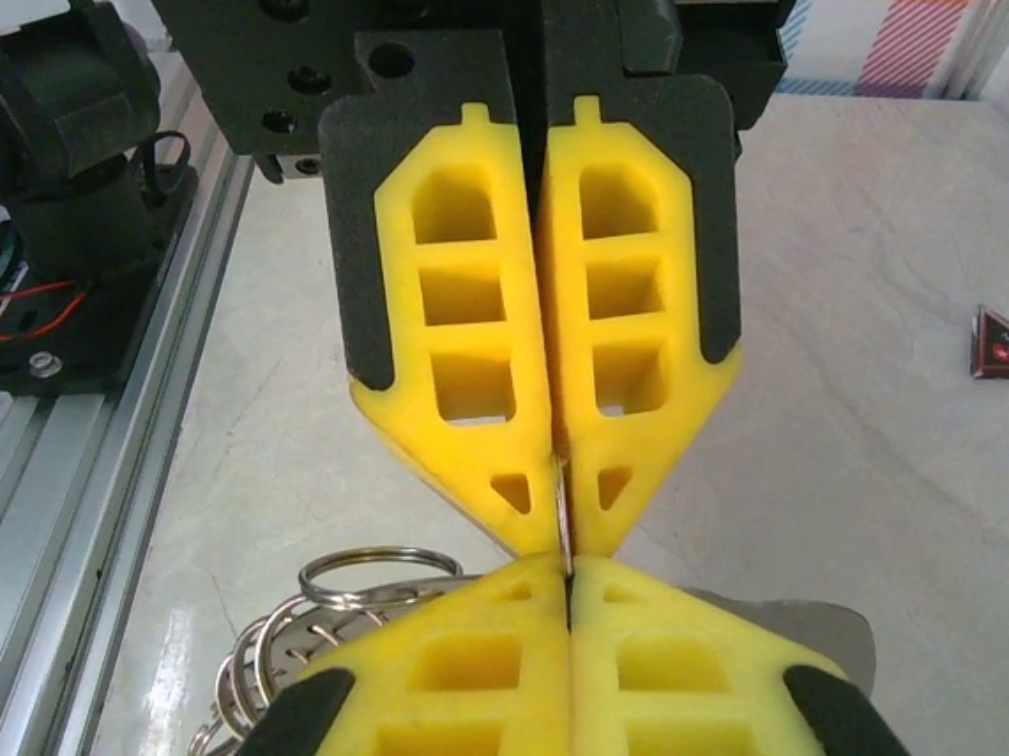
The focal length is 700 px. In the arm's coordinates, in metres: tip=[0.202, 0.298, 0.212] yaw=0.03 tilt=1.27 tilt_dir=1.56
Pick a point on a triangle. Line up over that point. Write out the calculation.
Triangle: pixel (1002, 350)
Spot straight below the gripper: below the picture
Offset right in the picture ≈ 0.304 m
Offset up in the picture ≈ 0.266 m
Picture right, in the arm's axes = (cos(yaw), sin(yaw)) = (cos(0.03), sin(0.03)) = (1.000, 0.030)
Picture up, in the arm's axes = (-sin(yaw), cos(yaw)) = (-0.030, 1.000)
Move = offset right × picture right + offset up × picture up = 0.304 × (1.000, 0.030) + 0.266 × (-0.030, 1.000) = (0.296, 0.275) m
Target = tip + move = (0.202, 0.298) + (0.296, 0.275) = (0.498, 0.573) m
Length of the move = √(0.296² + 0.275²) = 0.404 m
Lined up before the move (within 0.02 m)? 0.404 ≥ 0.02, so no
